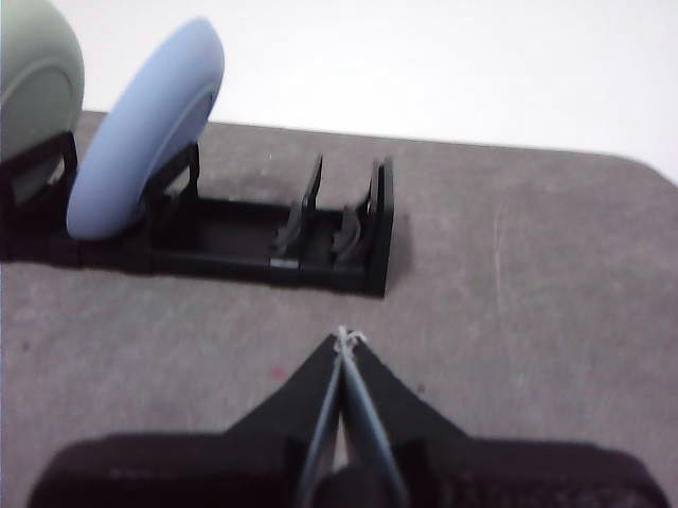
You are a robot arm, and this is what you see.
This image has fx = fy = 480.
Q: From the camera, how far is pixel (7, 471)? Answer in a sentence.
A: The estimated depth of pixel (7, 471) from the camera is 22.9 centimetres.
Q: Estimate the camera's range to pixel (587, 140). Tell me briefly.
A: In camera coordinates, pixel (587, 140) has a depth of 72.1 centimetres.
Q: Estimate the distance from the camera to pixel (394, 324). Answer in a sentence.
A: In this image, the depth of pixel (394, 324) is roughly 34.9 centimetres.
Q: Is pixel (161, 360) less than 20 centimetres away from where the picture was taken?
A: No.
Q: What depth does the camera see pixel (619, 35) at? Tell me briefly.
A: The camera depth at pixel (619, 35) is 65.1 centimetres.
Q: How far off is pixel (423, 18) from whoever took this picture? Tell me briefly.
A: The z-distance from the camera to pixel (423, 18) is 66.3 centimetres.
Q: What distance is pixel (45, 165) from the camera at? Answer in a sentence.
A: Relative to the camera, pixel (45, 165) sits at a depth of 41.8 centimetres.
